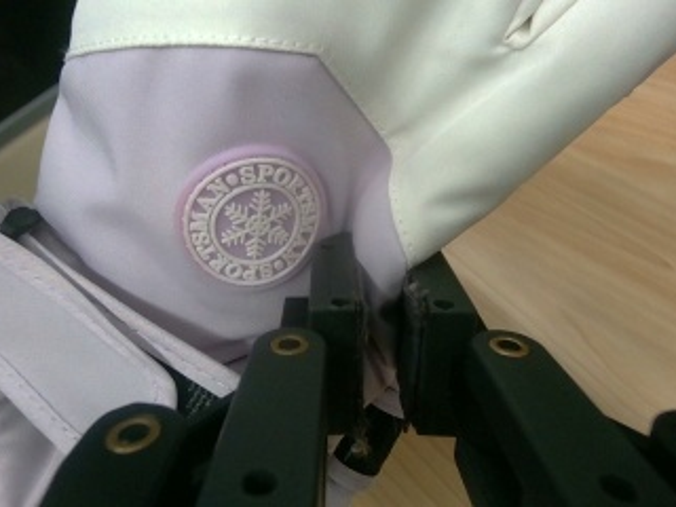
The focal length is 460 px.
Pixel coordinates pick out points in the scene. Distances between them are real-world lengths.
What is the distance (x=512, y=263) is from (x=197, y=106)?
230mm

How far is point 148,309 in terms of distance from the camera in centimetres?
8.6

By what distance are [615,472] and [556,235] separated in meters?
0.24

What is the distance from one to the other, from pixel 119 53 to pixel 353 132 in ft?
0.14

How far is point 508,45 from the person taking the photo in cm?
7.8

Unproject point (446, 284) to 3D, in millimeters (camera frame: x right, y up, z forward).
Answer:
(19, -5, 83)

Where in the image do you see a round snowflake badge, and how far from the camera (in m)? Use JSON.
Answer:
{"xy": [252, 222], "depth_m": 0.083}

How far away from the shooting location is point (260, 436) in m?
0.05

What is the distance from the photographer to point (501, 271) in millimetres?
266

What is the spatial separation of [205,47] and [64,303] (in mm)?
50

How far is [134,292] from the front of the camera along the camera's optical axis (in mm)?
85

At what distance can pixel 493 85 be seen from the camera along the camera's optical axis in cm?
7.8

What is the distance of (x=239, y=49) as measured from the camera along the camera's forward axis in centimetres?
7.4

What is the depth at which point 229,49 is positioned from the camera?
7.4cm

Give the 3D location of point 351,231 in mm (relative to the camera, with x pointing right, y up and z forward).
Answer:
(3, 4, 89)
